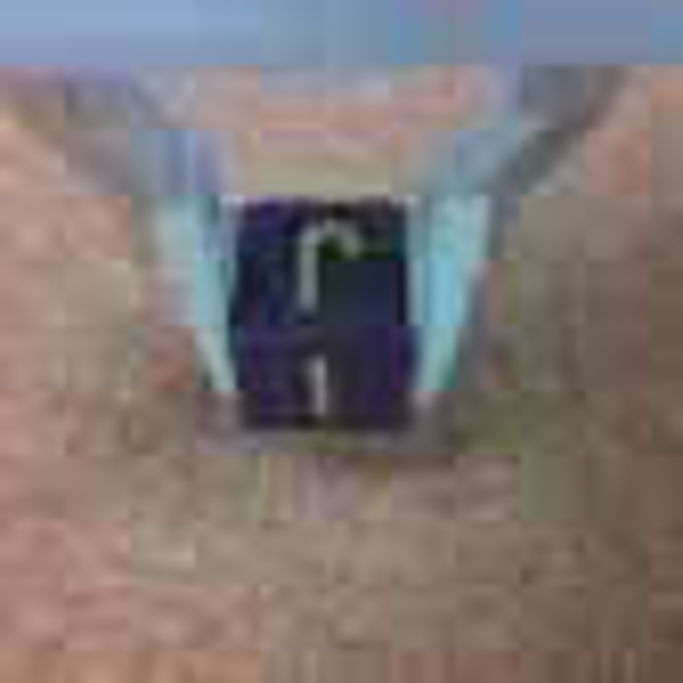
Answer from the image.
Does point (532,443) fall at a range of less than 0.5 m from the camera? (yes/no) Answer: yes
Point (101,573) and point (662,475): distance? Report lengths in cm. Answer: ~13.2 cm
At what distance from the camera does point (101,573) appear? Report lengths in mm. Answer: Around 200 mm.
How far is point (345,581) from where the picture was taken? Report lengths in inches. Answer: 7.6 in, roughly.
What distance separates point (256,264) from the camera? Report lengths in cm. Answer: 17.6 cm from the camera.
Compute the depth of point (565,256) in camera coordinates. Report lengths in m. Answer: About 0.237 m from the camera.
